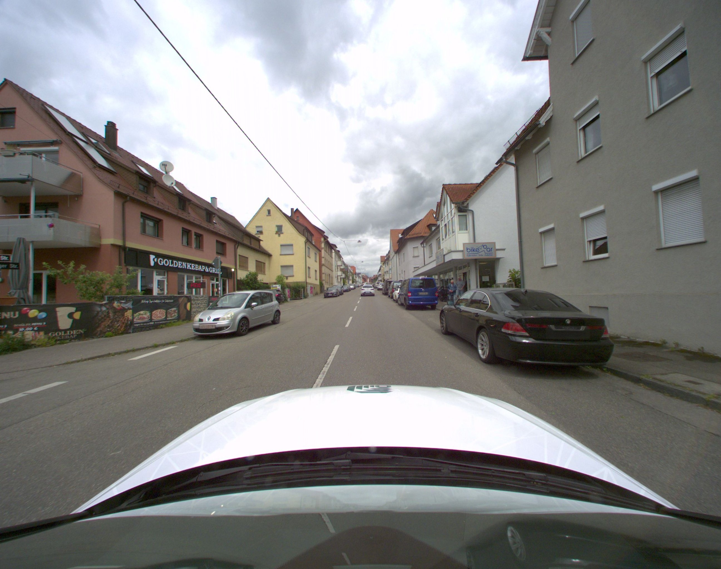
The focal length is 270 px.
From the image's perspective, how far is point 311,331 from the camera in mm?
9003

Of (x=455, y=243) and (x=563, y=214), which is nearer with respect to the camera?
(x=563, y=214)

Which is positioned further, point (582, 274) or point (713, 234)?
point (582, 274)

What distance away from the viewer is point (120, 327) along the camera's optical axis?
32.1ft

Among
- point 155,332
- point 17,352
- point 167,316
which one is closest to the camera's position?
point 17,352

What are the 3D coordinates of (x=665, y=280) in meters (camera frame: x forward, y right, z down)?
(5.81, 6.47, -0.05)

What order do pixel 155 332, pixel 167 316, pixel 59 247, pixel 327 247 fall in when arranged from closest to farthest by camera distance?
pixel 155 332 → pixel 167 316 → pixel 59 247 → pixel 327 247

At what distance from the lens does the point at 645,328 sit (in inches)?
245

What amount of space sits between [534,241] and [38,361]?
1553 centimetres

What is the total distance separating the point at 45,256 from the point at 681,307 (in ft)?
80.8

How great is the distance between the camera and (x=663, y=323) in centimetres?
586

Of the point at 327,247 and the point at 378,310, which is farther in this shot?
the point at 327,247

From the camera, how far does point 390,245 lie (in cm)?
6763

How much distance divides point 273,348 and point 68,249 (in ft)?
50.4

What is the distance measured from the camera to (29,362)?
6.79 metres

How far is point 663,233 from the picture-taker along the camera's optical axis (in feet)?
19.4

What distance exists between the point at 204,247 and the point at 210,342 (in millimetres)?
16658

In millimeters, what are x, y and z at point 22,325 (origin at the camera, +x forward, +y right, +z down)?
(7940, -10112, 1238)

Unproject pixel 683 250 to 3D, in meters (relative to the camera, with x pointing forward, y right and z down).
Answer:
(5.47, 6.45, -0.65)

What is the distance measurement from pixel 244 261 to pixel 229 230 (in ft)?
12.1

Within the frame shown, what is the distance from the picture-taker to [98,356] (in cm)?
719

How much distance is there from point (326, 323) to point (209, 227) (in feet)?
63.1

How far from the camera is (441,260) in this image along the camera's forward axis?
18.5 metres
